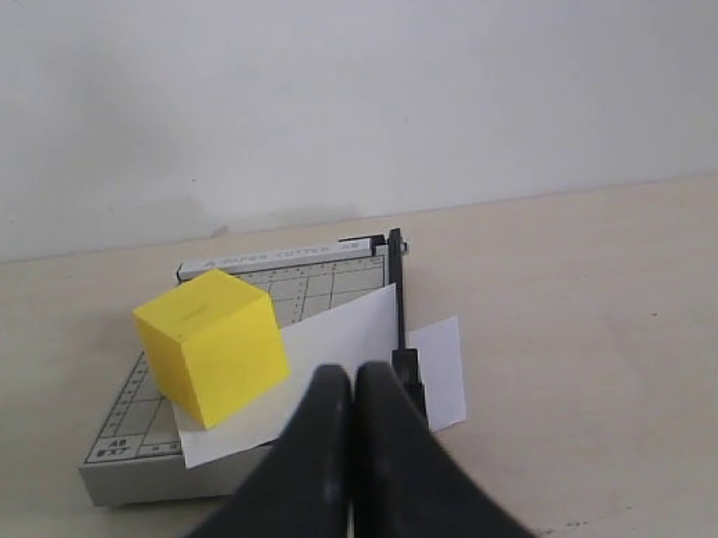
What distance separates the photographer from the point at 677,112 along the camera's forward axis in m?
0.626

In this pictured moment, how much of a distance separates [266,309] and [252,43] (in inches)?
12.53

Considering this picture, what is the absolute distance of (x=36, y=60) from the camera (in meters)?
0.637

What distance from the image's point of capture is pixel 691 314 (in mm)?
476

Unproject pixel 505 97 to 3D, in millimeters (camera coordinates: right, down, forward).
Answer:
(136, -160, 628)

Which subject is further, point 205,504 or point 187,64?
point 187,64

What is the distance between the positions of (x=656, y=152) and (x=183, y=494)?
517 mm

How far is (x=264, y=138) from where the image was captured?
66.5 centimetres

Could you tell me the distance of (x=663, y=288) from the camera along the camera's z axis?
0.507 m

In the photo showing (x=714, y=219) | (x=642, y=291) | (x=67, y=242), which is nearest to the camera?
(x=642, y=291)

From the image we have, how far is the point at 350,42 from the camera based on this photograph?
609mm

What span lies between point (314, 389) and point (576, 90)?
0.583 meters

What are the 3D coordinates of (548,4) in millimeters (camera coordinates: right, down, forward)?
(164, -229, 582)

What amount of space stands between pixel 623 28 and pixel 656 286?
237 millimetres

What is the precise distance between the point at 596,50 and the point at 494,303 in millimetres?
256

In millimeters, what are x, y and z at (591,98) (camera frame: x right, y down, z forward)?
(214, -157, 624)

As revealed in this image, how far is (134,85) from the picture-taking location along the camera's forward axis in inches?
25.37

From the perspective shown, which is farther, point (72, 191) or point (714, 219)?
point (72, 191)

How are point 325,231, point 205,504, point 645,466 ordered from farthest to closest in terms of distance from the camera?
point 325,231, point 205,504, point 645,466

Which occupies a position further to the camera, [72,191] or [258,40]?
[72,191]

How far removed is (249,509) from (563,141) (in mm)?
627

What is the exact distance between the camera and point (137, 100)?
65.2 centimetres

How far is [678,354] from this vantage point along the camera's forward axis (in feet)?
1.448
